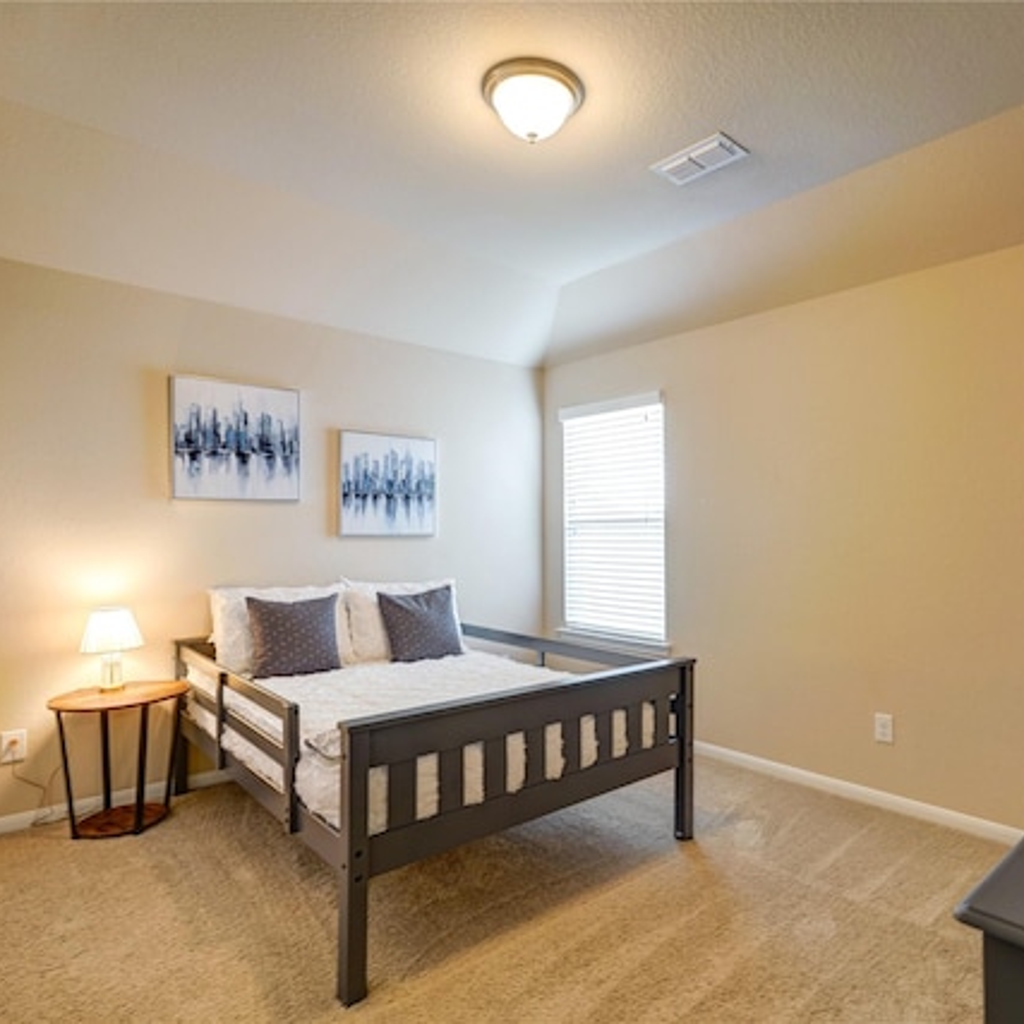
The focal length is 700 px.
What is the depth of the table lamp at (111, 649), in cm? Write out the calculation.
Edge pixels: (112, 606), (112, 690)
Real span ≈ 34.3 cm
Apparent span = 690 − 606 = 84 px
Distance from the camera = focal length × real span / apparent span = 700 × 34.3 / 84 = 285.8 cm
